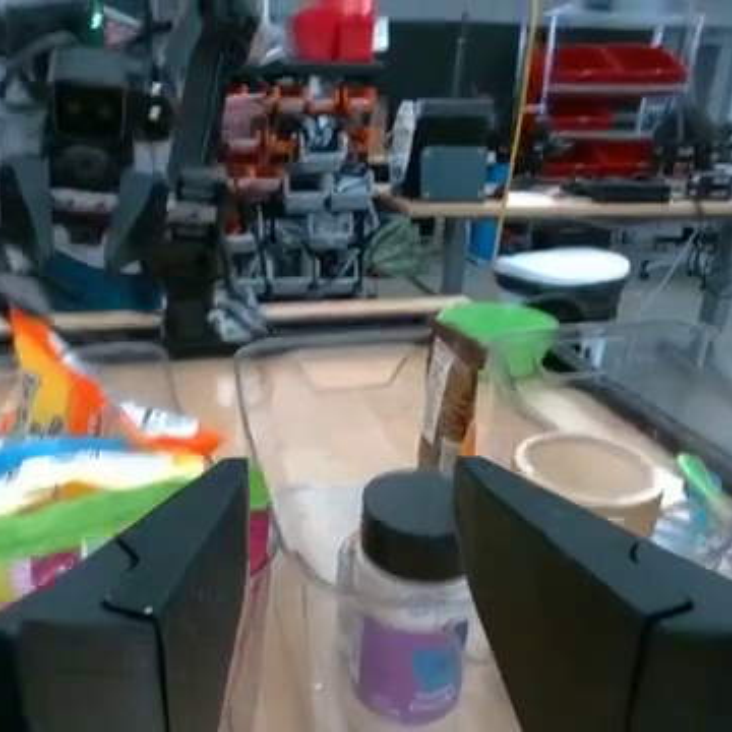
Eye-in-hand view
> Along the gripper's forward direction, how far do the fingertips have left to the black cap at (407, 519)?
109 mm in the pointing direction.
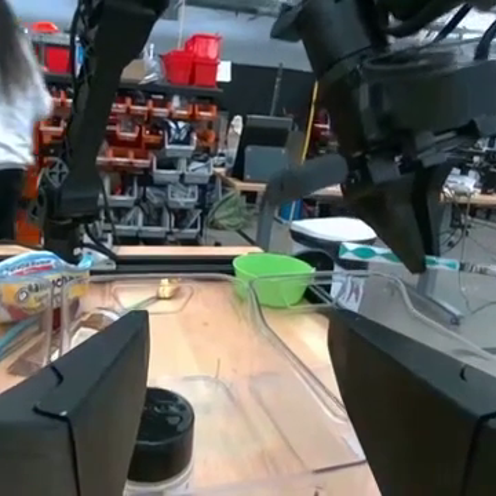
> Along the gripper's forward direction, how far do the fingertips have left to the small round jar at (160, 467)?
57 mm in the pointing direction.
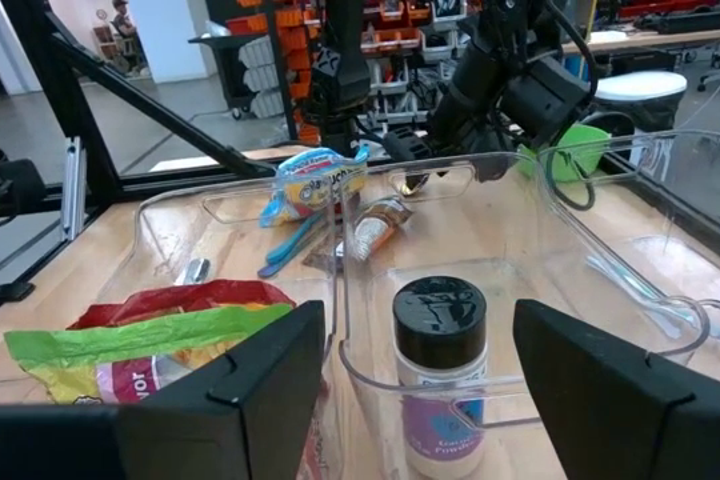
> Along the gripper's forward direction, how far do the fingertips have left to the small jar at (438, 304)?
85 mm in the pointing direction.
